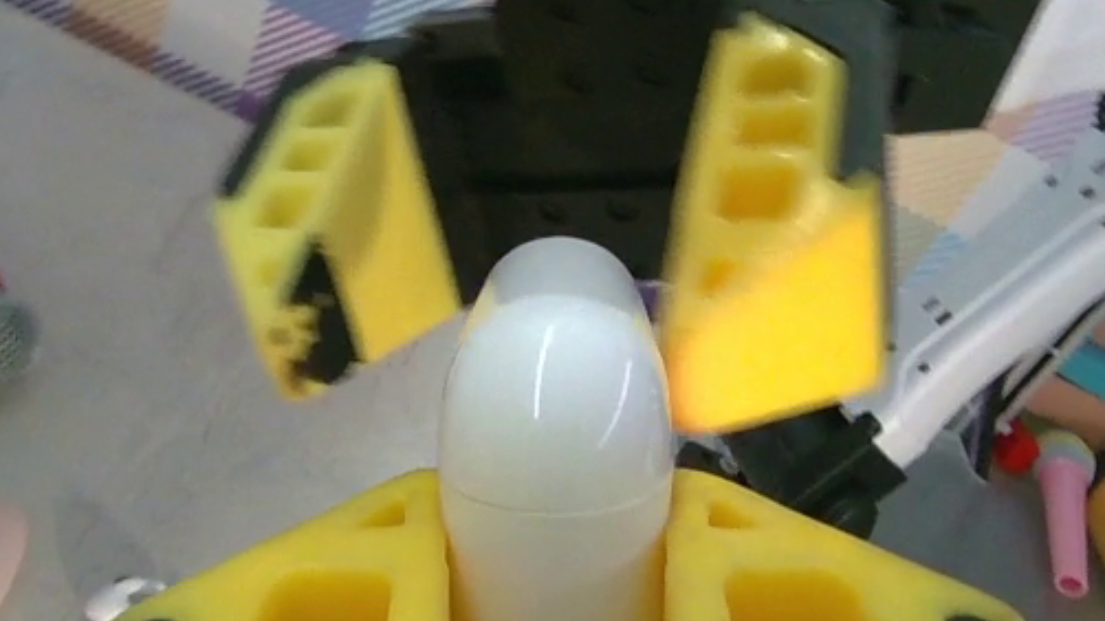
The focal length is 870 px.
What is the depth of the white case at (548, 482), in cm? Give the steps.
Physical size ≈ 2.0 cm
Edges: (441, 482), (672, 482)
Apparent size = 672 - 441 = 231 px
Distance from the camera = focal length × physical size / apparent size = 870 × 2.0 / 231 = 7.5 cm
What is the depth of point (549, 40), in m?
0.173
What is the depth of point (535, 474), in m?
0.070
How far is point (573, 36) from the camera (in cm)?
17.1
